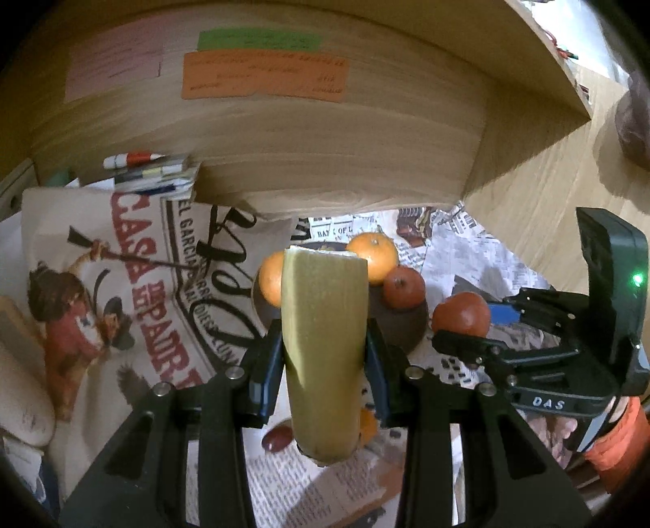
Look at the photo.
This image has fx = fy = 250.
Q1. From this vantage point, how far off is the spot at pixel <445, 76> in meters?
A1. 0.290 m

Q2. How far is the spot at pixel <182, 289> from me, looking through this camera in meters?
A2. 0.239 m

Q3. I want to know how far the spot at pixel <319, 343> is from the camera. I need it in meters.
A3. 0.091 m

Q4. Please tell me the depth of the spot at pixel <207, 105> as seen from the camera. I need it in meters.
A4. 0.230 m

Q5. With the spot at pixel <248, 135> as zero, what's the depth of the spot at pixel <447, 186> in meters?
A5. 0.172 m

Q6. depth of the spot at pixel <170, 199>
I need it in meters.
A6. 0.183 m

